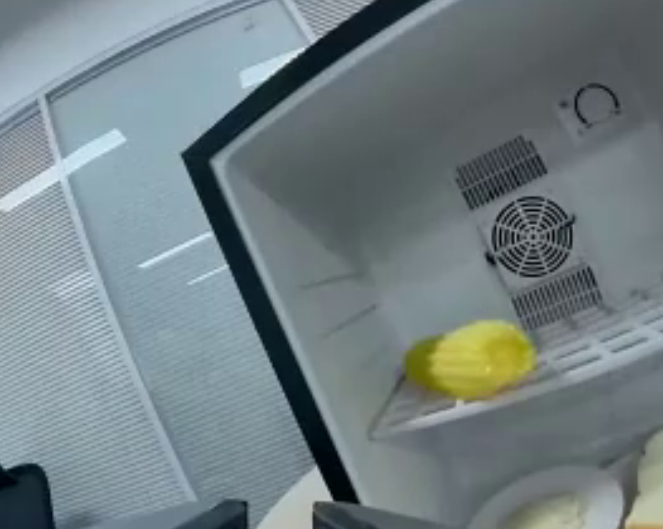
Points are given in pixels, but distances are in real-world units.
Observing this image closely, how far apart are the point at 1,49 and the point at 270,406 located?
6.945ft

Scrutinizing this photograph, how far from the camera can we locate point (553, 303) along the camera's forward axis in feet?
1.213

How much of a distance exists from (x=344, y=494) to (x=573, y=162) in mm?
372

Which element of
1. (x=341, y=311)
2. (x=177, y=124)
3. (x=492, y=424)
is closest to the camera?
(x=341, y=311)

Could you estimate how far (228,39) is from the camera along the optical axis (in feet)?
4.708

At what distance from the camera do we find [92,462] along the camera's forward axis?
1.121 m

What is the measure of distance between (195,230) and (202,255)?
0.318ft

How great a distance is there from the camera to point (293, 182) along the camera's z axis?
321 millimetres

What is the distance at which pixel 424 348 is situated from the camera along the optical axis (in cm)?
30.1

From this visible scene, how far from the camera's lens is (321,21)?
147.5 centimetres

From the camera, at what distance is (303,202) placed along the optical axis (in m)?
0.342

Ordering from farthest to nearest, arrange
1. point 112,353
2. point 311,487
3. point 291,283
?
point 112,353, point 311,487, point 291,283

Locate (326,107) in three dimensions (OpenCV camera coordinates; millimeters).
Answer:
(-2, -108, 257)

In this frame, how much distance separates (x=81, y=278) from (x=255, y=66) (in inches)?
41.55

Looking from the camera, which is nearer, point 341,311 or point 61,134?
point 341,311

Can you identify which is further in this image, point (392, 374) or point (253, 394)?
point (253, 394)

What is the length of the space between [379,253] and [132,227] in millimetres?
1157

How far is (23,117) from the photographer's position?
131.4 cm

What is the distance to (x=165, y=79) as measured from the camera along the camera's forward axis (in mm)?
1385

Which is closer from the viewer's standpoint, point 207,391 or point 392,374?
point 392,374

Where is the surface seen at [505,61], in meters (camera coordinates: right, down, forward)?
(0.143, -0.166, 0.291)

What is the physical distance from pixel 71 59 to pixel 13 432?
162.6 centimetres

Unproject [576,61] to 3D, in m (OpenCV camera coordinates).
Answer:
(0.236, -0.197, 0.327)
